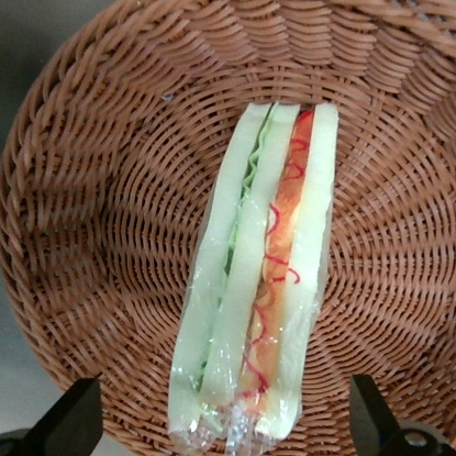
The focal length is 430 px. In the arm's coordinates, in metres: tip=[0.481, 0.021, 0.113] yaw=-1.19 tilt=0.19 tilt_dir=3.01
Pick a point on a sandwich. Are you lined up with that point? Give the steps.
Sandwich: at (257, 303)
Spot straight below the gripper: (249, 380)
Offset right in the image ~ 0.003 m
Offset up in the image ~ 0.028 m
Image right, in the arm's axes = (cos(yaw), sin(yaw)) = (cos(-1.19), sin(-1.19)) = (0.372, -0.928)
Image up, in the arm's axes = (-sin(yaw), cos(yaw)) = (0.928, 0.372)
Move = offset right * image right + offset up * image up = 0.003 * (0.372, -0.928) + 0.028 * (0.928, 0.372) = (0.027, 0.008) m
New position = tip + move = (0.481, 0.021) + (0.027, 0.008) = (0.508, 0.029) m
Distance to move = sqrt(0.027**2 + 0.008**2) = 0.028 m
Lined up (within 0.02 m)? 0.028 >= 0.02, so no
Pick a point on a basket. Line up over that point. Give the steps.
Basket: at (454, 251)
Spot straight below the gripper: (249, 380)
Offset right in the image ~ 0.103 m
Offset up in the image ~ 0.019 m
Image right, in the arm's axes = (cos(yaw), sin(yaw)) = (cos(-1.19), sin(-1.19)) = (0.372, -0.928)
Image up, in the arm's axes = (-sin(yaw), cos(yaw)) = (0.928, 0.372)
Move = offset right * image right + offset up * image up = 0.103 * (0.372, -0.928) + 0.019 * (0.928, 0.372) = (0.056, -0.089) m
New position = tip + move = (0.481, 0.021) + (0.056, -0.089) = (0.537, -0.068) m
Distance to move = sqrt(0.056**2 + (-0.089)**2) = 0.105 m
Lined up before the move (within 0.02 m)? 0.105 >= 0.02, so no
